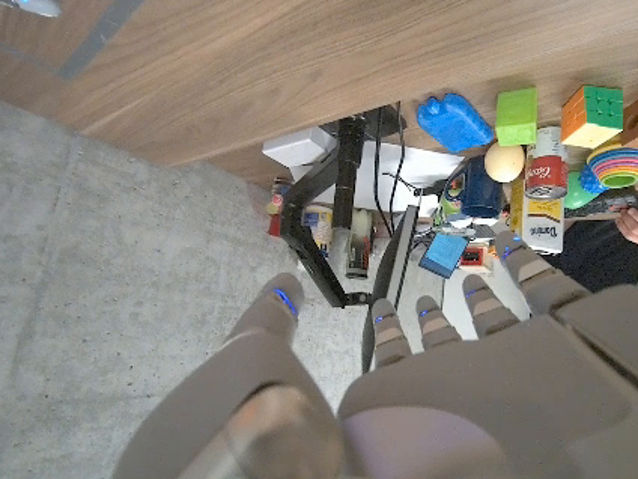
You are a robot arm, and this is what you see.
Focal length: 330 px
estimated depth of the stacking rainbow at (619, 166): 447 millimeters.
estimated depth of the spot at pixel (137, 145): 814 millimeters.
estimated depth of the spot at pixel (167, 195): 930 millimeters.
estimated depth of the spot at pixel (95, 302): 815 millimeters.
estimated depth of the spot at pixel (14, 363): 724 millimeters.
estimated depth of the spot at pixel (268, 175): 1011 millimeters.
